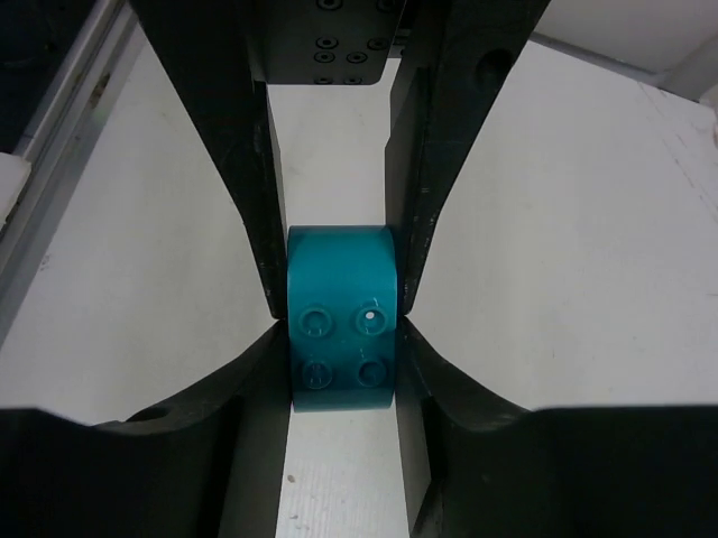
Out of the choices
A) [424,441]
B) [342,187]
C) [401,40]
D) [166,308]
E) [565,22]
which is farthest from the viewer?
[565,22]

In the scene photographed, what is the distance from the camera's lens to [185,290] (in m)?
0.334

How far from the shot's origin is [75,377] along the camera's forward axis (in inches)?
11.65

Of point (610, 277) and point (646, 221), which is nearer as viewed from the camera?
point (610, 277)

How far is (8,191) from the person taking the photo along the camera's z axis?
1.055ft

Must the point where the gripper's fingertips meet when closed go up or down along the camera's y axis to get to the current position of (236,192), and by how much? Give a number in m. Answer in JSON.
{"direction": "up", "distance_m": 0.039}

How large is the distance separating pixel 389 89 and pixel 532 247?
0.711 ft

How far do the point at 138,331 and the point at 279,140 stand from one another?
0.203m

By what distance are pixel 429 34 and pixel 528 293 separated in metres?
0.354

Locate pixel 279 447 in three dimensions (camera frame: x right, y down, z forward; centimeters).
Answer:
(-2.1, 4.5, 11.3)

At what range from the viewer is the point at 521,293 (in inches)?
16.22

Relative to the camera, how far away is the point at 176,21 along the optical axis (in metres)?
0.082

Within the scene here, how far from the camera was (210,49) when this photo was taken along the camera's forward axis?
0.086 m

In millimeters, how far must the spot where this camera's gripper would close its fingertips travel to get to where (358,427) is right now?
207

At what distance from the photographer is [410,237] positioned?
0.408ft

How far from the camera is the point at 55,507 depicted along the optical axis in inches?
1.44

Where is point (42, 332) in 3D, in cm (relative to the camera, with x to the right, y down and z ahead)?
(-21.9, 4.1, 30.0)

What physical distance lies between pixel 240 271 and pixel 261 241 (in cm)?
24.0

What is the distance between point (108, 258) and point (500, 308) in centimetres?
32.6

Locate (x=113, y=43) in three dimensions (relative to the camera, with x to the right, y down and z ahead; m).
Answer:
(-0.225, -0.209, 0.399)

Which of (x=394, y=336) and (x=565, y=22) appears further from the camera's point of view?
(x=565, y=22)

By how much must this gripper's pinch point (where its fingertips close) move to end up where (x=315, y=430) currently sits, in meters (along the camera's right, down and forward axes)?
(-0.028, 0.097, 0.174)

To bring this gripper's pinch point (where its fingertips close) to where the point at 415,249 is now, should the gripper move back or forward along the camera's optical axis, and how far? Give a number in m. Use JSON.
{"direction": "back", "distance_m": 0.022}

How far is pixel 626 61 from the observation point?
68.6cm

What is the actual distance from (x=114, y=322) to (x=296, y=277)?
0.804ft

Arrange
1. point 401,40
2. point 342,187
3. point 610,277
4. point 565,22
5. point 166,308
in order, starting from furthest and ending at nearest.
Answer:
point 565,22 > point 610,277 > point 342,187 > point 166,308 > point 401,40

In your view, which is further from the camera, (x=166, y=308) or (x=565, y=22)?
(x=565, y=22)
